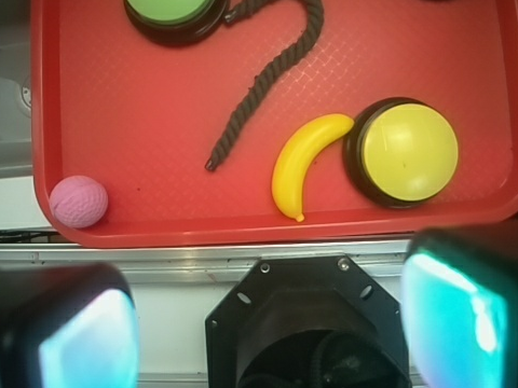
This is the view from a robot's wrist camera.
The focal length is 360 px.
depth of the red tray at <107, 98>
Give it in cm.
28.5
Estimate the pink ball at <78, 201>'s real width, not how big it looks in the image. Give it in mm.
40
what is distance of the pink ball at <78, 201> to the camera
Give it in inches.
9.8
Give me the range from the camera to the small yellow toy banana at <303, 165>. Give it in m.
0.269
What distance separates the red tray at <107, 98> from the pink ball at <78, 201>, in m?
0.087
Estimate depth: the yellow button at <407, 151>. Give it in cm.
25.4
